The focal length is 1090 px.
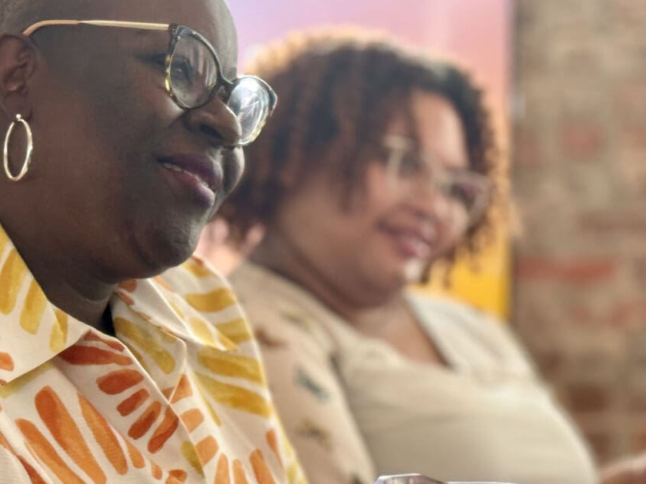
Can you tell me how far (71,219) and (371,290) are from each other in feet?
3.90

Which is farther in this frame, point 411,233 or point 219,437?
point 411,233

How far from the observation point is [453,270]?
2.38 m

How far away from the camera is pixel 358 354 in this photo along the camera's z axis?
1.74 m

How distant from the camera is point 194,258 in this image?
102 centimetres

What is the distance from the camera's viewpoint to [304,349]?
1619 mm

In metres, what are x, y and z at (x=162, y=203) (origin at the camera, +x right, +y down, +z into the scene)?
(-0.12, -0.03, 0.78)

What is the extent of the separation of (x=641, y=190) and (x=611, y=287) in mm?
252

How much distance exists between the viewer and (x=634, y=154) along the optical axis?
8.85ft

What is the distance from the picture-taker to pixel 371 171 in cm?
196

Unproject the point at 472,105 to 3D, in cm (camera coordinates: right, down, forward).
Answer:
(31, -28, 226)

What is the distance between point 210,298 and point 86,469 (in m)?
0.30

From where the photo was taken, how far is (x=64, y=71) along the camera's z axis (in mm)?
772

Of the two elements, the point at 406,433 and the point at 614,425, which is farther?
the point at 614,425

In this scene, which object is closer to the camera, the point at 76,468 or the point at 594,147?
the point at 76,468

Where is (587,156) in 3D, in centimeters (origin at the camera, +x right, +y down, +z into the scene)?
(65, -21, 270)

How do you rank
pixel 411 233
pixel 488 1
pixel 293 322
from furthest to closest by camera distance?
pixel 488 1, pixel 411 233, pixel 293 322

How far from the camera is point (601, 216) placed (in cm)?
269

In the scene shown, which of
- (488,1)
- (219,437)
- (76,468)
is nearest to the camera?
(76,468)

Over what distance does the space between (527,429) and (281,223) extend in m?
0.55

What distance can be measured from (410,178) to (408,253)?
147mm

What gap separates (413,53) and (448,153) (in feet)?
1.00

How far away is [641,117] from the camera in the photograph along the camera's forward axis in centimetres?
270
